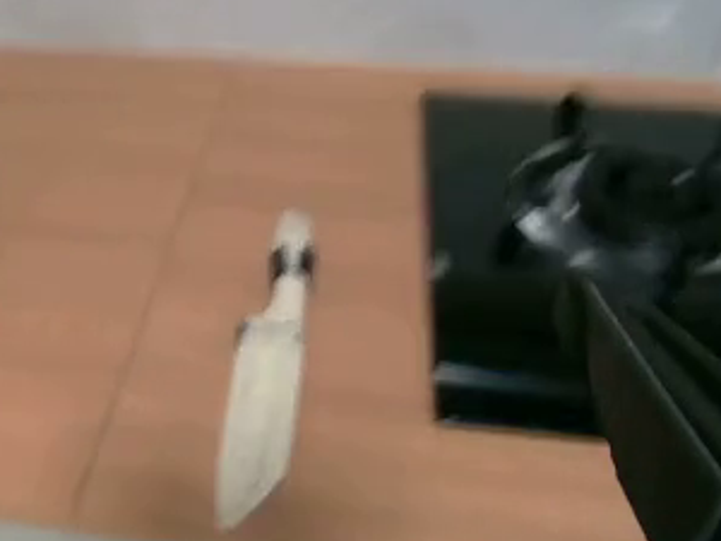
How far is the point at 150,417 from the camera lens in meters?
0.468

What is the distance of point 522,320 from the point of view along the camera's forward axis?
1.874ft

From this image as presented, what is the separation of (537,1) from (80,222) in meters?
0.521

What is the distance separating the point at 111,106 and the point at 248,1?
20.2 cm

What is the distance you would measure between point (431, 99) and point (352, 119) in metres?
0.086

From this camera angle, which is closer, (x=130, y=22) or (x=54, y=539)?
(x=54, y=539)

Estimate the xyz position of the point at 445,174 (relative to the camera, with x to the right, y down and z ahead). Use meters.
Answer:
(0.069, -0.081, 0.708)

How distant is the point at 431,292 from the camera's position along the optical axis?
0.590 metres

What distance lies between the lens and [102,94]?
77.2cm

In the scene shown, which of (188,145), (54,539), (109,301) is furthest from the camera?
(188,145)

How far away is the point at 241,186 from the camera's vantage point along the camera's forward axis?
674 mm

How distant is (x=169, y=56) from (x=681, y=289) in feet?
1.805

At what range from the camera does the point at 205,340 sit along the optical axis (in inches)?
20.71

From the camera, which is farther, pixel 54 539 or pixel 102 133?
pixel 102 133

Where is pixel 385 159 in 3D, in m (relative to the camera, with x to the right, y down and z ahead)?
(0.019, -0.097, 0.725)

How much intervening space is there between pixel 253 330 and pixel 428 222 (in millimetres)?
201

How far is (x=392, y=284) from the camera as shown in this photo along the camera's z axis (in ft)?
1.937

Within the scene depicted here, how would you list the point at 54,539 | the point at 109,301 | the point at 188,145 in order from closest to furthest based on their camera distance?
the point at 54,539 < the point at 109,301 < the point at 188,145

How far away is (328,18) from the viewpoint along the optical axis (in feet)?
2.838

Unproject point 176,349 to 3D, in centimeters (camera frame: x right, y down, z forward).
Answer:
(-12.3, 5.3, 51.5)

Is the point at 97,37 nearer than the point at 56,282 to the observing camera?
No

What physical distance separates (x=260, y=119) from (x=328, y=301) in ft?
0.887

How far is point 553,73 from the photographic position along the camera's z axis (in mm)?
893
